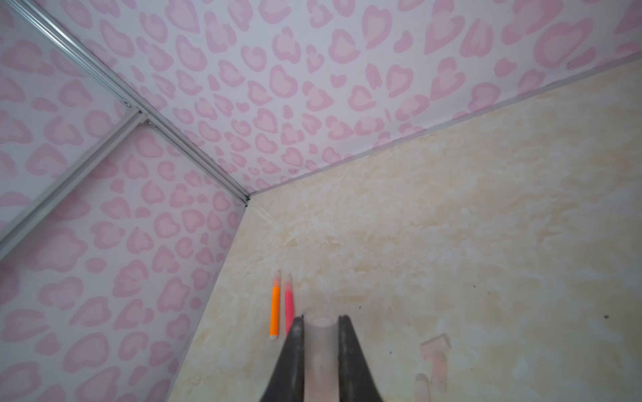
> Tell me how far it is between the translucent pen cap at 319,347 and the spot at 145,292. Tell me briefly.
Around 698 millimetres.
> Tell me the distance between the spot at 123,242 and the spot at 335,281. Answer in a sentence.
The distance is about 549 millimetres.
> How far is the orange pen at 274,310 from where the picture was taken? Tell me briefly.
Roughly 469 millimetres from the viewpoint.
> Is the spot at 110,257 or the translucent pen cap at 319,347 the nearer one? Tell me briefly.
The translucent pen cap at 319,347, it seems.
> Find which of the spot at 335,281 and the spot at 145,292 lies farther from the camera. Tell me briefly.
The spot at 145,292.
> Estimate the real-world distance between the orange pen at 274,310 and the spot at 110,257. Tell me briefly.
Estimated: 430 millimetres.
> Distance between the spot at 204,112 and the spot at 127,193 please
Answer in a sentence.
It's about 288 millimetres.
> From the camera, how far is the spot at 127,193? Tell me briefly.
Around 595 millimetres.
